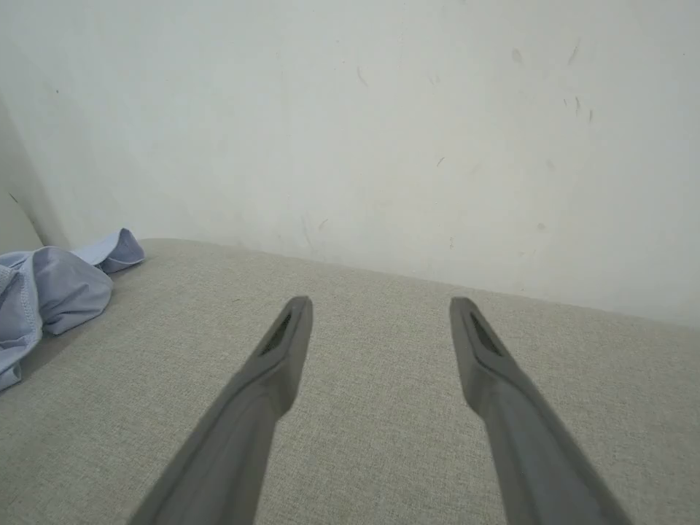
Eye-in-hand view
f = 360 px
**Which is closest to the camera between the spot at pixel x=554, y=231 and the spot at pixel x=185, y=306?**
the spot at pixel x=185, y=306

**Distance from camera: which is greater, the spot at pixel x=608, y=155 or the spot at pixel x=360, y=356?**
the spot at pixel x=608, y=155

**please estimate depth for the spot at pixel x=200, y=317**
about 38.2 centimeters

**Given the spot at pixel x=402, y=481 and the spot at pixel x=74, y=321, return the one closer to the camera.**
the spot at pixel x=402, y=481

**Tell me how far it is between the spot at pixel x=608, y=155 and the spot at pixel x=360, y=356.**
about 38.3 centimeters

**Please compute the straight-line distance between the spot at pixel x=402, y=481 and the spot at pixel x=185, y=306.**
about 29.2 centimeters

